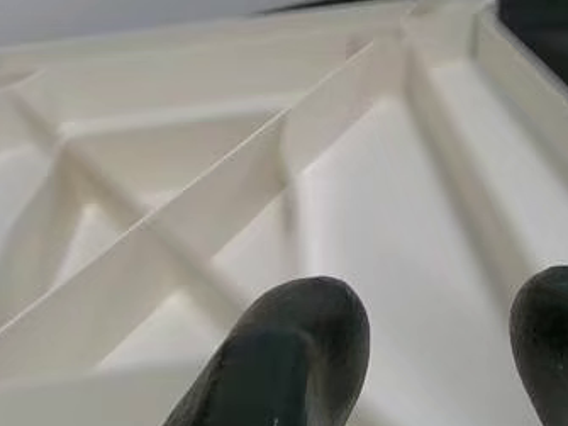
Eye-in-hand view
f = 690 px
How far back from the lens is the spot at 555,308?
~8.1 cm
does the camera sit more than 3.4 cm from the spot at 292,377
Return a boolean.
true
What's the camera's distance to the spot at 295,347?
~7.3 cm
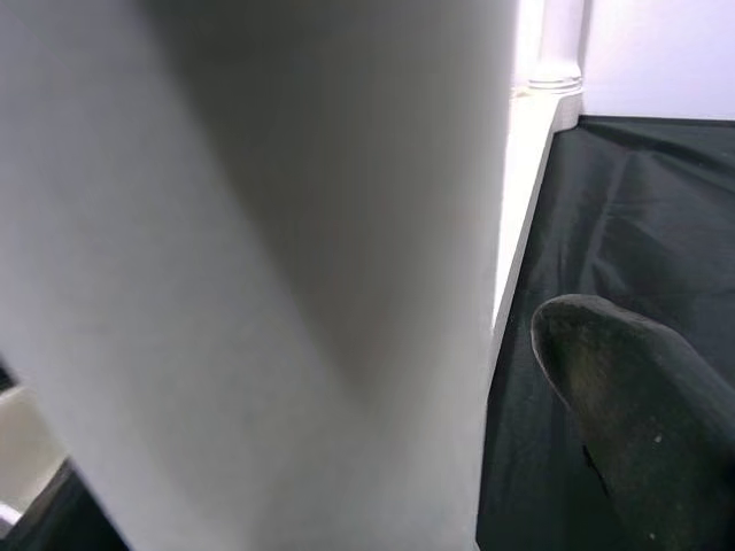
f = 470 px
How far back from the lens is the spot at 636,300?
~30.4 cm
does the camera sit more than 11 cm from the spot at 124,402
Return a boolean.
false
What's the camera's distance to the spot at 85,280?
~4.4 cm
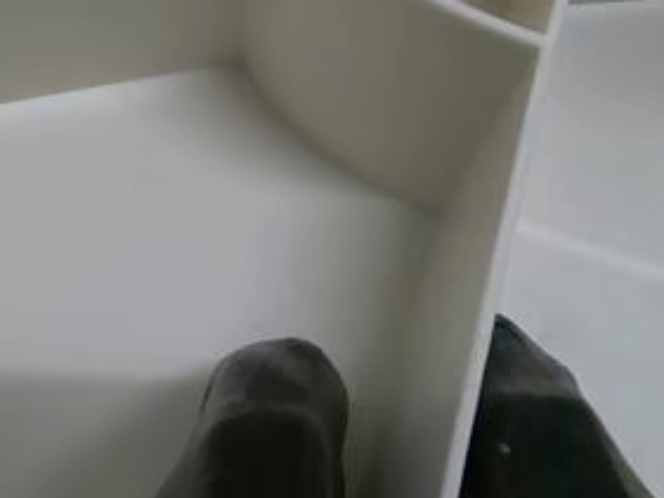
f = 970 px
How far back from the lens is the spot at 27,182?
~11.8 cm
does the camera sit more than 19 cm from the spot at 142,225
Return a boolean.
false
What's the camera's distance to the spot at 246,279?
~11.6 cm
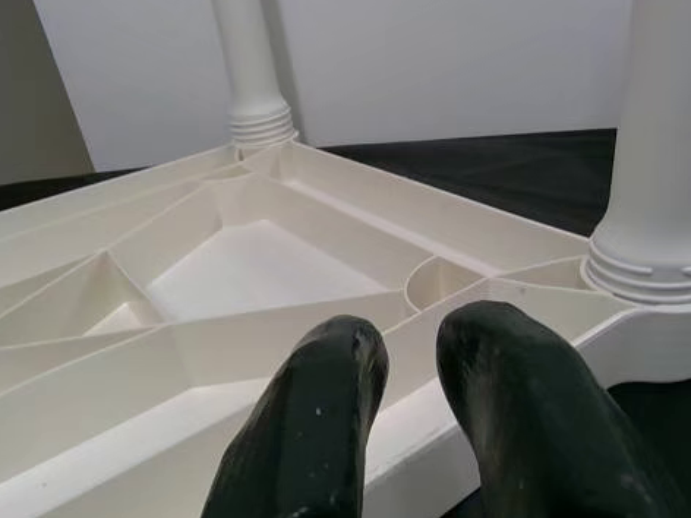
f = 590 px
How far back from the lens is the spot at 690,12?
~16.3 cm
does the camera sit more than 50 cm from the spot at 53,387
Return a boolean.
false
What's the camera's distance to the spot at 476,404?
~8.1 cm
